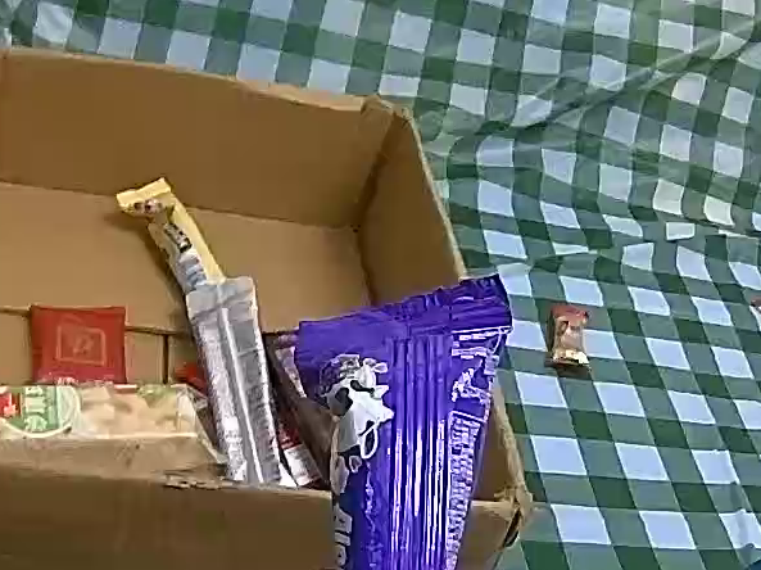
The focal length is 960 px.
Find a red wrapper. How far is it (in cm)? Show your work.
Pixel: (76, 347)
Opposite edges: (32, 345), (125, 345)
Apparent span = 125 − 32 = 93 px
Physical span ≈ 5.2 cm
Depth = focal length × physical span ÷ apparent span = 960 × 5.2 ÷ 93 = 53.7 cm
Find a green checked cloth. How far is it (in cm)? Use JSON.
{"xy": [696, 28], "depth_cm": 82.6}
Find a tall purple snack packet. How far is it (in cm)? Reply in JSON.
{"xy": [404, 376], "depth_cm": 15.1}
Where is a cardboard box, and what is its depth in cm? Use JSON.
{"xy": [311, 197], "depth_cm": 65.0}
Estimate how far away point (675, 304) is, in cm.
75.7
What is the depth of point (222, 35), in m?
0.770
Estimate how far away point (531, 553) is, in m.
0.526
